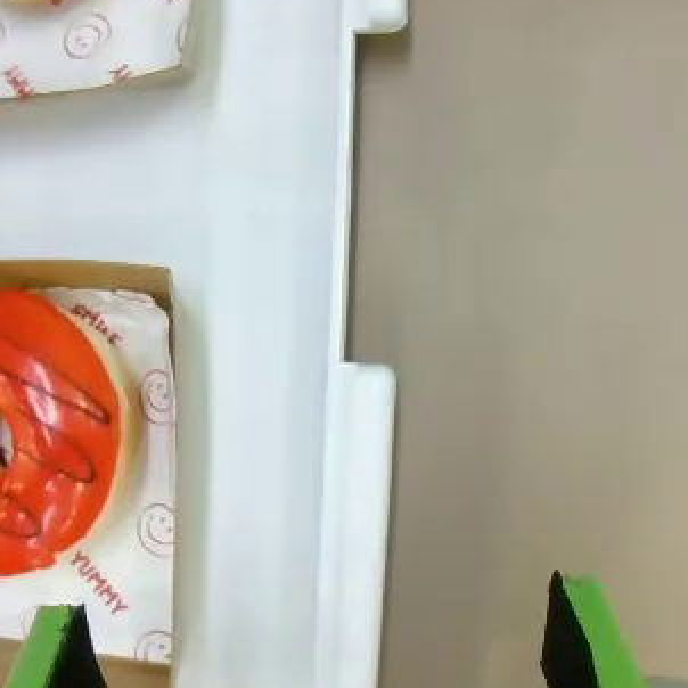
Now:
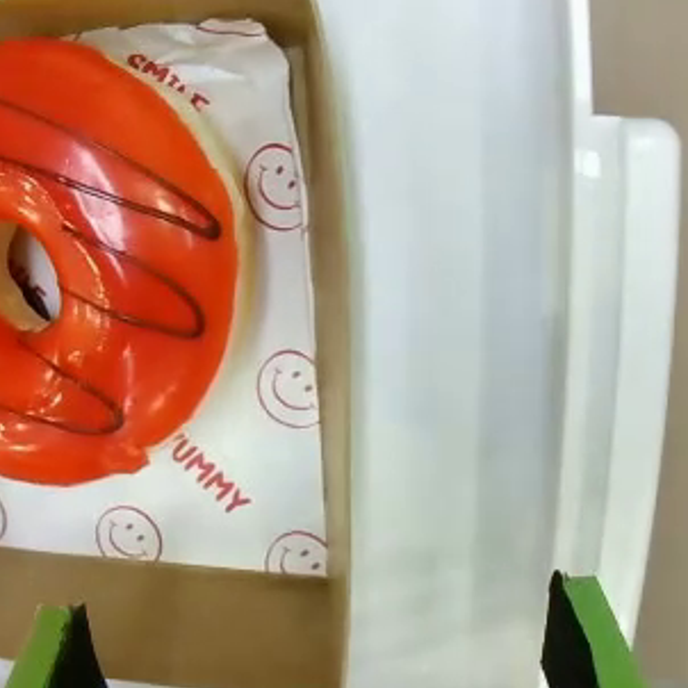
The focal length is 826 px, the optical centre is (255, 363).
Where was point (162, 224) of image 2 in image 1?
[78, 413]
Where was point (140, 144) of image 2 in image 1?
[67, 364]
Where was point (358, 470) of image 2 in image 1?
[198, 589]
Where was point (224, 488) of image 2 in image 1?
[111, 597]
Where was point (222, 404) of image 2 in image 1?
[114, 537]
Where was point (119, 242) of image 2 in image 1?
[51, 421]
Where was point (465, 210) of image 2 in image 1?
[273, 420]
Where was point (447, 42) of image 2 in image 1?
[268, 311]
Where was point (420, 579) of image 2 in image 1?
[238, 670]
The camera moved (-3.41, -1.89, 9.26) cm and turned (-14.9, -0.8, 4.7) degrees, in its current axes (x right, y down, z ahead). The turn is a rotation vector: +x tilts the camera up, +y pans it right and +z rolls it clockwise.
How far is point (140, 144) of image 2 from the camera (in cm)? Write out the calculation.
Same point in image 1: (67, 364)
Lens distortion: small
Corrected for the turn = (67, 364) rotated by (14.9, 0.8, -4.7) degrees = (65, 161)
Disparity in x = 65 − 140 = -75 px
Pixels from centre = 65 − 255 = -190 px
Depth = (focal length × move right − pixels from centre × move ahead) / disparity = (826 × (-3.41) − (-190) × 9.26) / (-75) = (-2816.66 − (-1759.4)) / (-75) = -1057.26 / (-75) = 14.1 cm
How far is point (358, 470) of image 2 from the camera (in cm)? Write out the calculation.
Same point in image 1: (198, 589)
Lens distortion: small
Corrected for the turn = (198, 589) rotated by (14.9, 0.8, -4.7) degrees = (221, 372)
Disparity in x = 221 − 358 = -137 px
Pixels from centre = 221 − 255 = -34 px
Depth = (focal length × move right − pixels from centre × move ahead) / disparity = (826 × (-3.41) − (-34) × 9.26) / (-137) = (-2816.66 − (-314.84)) / (-137) = -2501.82 / (-137) = 18.3 cm
